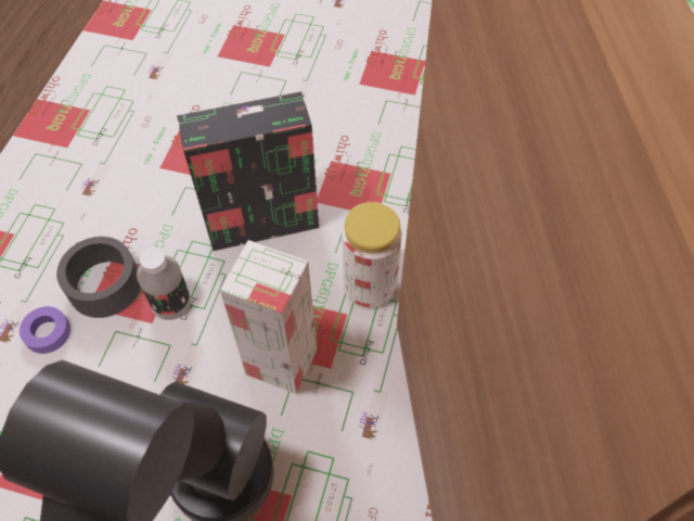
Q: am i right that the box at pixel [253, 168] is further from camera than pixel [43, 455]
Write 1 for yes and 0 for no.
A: 1
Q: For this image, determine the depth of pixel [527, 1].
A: Approximately 34.0 centimeters.
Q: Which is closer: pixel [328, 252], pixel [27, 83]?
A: Pixel [328, 252] is closer to the camera.
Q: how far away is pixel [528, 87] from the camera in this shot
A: Depth: 35.2 centimeters.
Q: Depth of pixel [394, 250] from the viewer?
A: I'd say 89.3 centimeters.
